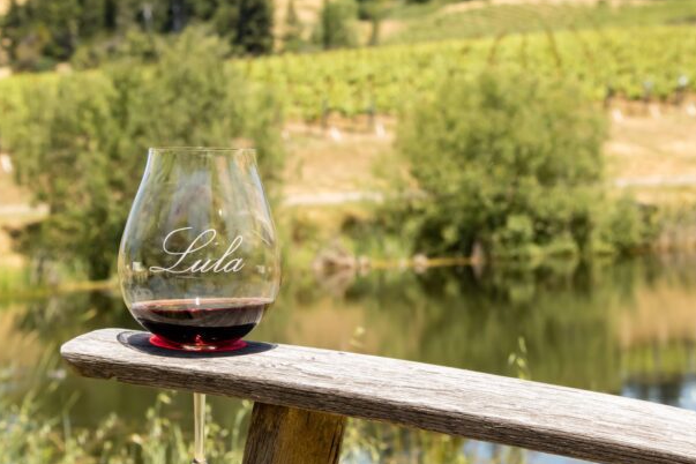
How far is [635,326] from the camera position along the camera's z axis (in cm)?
1395

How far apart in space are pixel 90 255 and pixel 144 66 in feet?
12.2

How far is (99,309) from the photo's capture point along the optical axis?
53.1 ft

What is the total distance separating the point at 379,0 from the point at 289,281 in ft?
154

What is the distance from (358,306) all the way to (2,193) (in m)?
13.4

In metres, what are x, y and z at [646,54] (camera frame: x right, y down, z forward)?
(9.66, -5.73, 38.20)

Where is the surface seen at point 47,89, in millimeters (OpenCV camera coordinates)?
(-5474, -2601, 21619)

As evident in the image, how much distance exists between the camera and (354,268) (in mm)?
19977

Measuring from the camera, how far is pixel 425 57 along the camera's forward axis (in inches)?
1483

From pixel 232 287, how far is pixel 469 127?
20261 millimetres

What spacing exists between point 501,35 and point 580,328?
105 feet

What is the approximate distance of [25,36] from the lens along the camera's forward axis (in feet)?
193

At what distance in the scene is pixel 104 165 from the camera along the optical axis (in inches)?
786

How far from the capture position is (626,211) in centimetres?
2091

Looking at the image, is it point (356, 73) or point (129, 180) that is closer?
point (129, 180)

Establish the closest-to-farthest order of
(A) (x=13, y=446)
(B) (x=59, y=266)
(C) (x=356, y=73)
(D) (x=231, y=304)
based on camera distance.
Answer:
(D) (x=231, y=304) < (A) (x=13, y=446) < (B) (x=59, y=266) < (C) (x=356, y=73)

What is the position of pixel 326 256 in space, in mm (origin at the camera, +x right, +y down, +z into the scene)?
(-369, 417, 19962)

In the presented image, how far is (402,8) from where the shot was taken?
6157 centimetres

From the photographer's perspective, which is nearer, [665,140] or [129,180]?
[129,180]

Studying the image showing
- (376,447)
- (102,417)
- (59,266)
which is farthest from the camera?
(59,266)

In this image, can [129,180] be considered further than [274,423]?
Yes

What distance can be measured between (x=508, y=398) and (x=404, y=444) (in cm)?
637

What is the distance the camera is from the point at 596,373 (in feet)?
37.5
